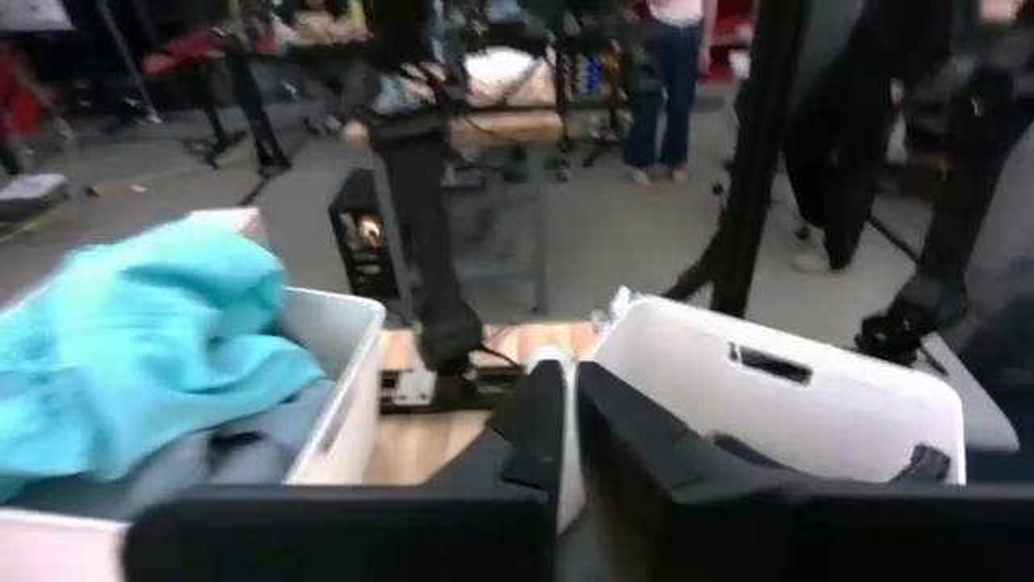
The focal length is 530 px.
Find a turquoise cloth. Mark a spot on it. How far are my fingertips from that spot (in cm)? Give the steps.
Where the fingertips would meet: at (570, 387), depth ≈ 11.0 cm
Turquoise cloth: at (146, 358), depth ≈ 36.7 cm
Forward = object depth - fingertip depth = 36.7 - 11.0 = 25.7 cm
Right of the fingertips ≈ -27.6 cm
Down from the fingertips ≈ 2.5 cm
Straight-line distance = sqrt(forward^2 + right^2 + down^2) = sqrt(25.7^2 + (-27.6)^2 + 2.5^2) = 37.8 cm
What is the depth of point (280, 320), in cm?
58.0
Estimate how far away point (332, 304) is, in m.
0.59
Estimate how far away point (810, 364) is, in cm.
46.2
